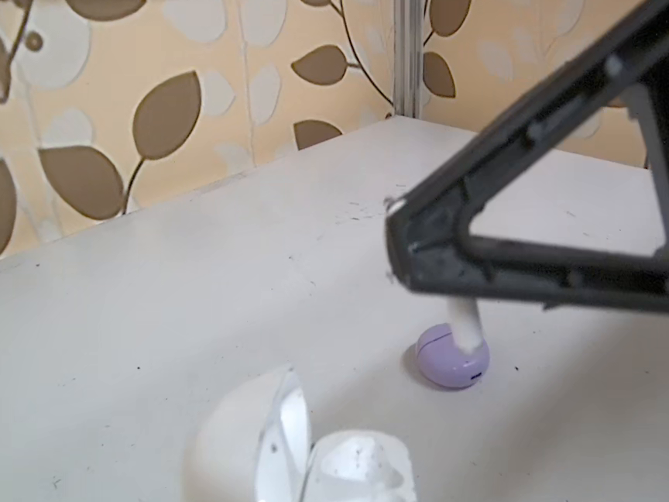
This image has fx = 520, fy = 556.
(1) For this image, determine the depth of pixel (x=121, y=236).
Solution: The depth is 565 mm.
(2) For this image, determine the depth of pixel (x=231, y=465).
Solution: The depth is 80 mm.
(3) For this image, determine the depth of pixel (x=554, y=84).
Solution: The depth is 88 mm.
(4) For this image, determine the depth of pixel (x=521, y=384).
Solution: The depth is 336 mm.
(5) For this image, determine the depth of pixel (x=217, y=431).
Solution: The depth is 86 mm.
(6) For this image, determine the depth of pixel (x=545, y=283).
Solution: The depth is 93 mm.
